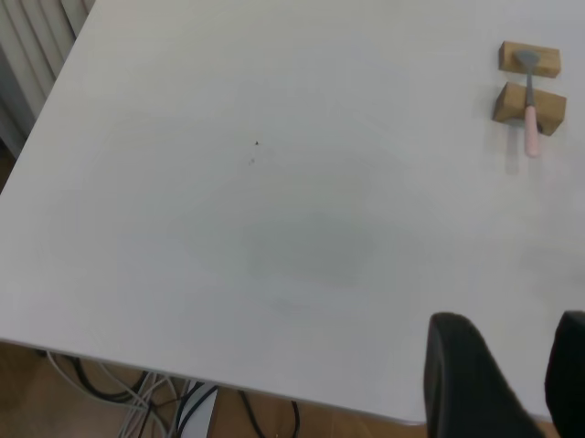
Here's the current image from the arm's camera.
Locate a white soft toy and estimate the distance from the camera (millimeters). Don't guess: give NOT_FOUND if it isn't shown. NOT_FOUND
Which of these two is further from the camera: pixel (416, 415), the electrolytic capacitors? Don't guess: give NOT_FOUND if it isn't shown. NOT_FOUND
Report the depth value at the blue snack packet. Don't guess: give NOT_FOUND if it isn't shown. NOT_FOUND
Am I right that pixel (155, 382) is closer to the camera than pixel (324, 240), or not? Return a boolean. false
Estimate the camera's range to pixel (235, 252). Somewhere near 511 mm.
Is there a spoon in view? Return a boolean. true
